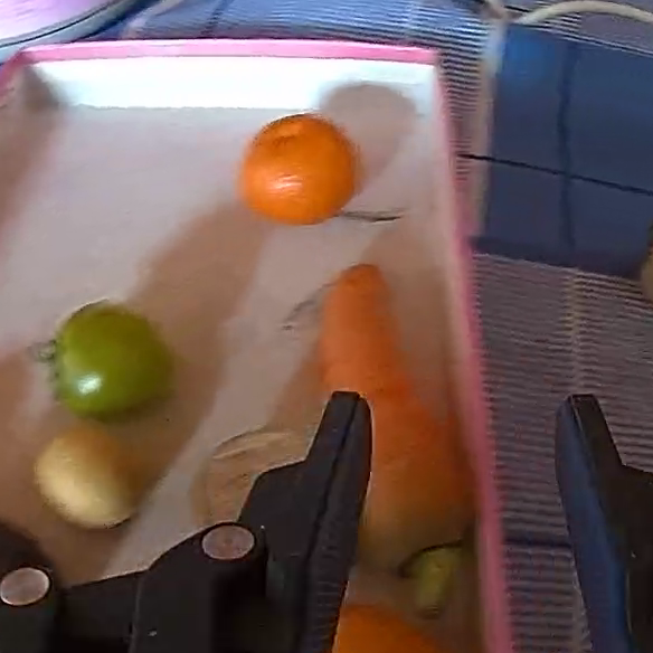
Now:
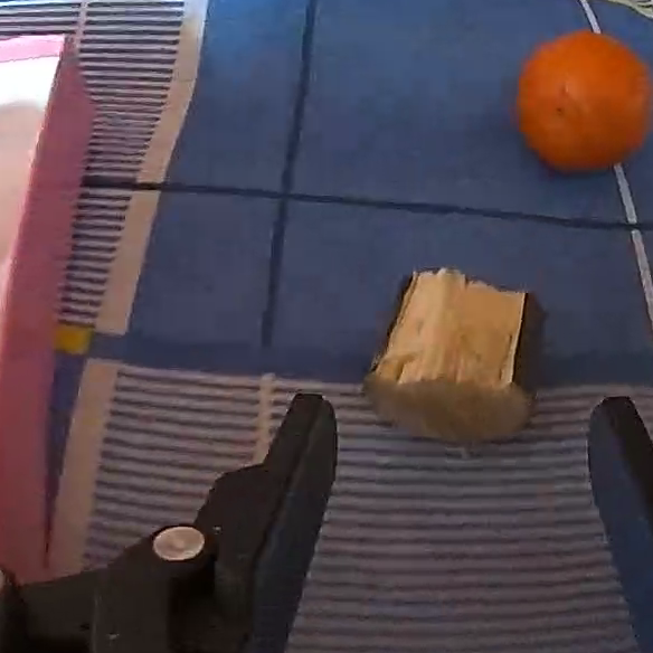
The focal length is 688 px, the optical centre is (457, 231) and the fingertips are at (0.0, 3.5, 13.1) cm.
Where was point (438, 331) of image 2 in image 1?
out of view
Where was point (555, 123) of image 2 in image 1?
out of view
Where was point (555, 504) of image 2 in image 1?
out of view
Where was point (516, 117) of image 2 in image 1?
out of view
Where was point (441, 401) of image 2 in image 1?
out of view
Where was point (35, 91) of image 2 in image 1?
[412, 81]
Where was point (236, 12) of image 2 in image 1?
[515, 59]
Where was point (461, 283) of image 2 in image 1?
out of view
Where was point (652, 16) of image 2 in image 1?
out of view
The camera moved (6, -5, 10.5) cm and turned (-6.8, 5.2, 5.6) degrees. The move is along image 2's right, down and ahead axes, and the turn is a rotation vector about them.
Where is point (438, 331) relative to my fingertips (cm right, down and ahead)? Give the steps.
Same point in image 1: out of view, so can't triangulate
Depth by eye: about 12.7 cm
Right of the camera = (x - centre x) * depth / focal length = (438 - 457) * 12.7 / 688 = -0.4 cm
Down from the camera = (y - centre y) * depth / focal length = (331 - 231) * 12.7 / 688 = 1.8 cm
From the fingertips = (right, down, depth) - fingertips = (-0.4, 1.8, 12.7) - (0.0, 3.5, 13.1) = (-0.4, -1.7, -0.4) cm
Between the fingers? maybe
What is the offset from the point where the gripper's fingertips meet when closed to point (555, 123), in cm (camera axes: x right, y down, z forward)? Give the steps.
Same point in image 1: out of view, so can't triangulate
Depth by eye: about 18.2 cm
Right of the camera = (x - centre x) * depth / focal length = (555 - 457) * 18.2 / 688 = 2.6 cm
Down from the camera = (y - centre y) * depth / focal length = (123 - 231) * 18.2 / 688 = -2.9 cm
From the fingertips = (right, down, depth) - fingertips = (2.6, -2.9, 18.2) - (0.0, 3.5, 13.1) = (2.6, -6.4, 5.1) cm
Between the fingers? no
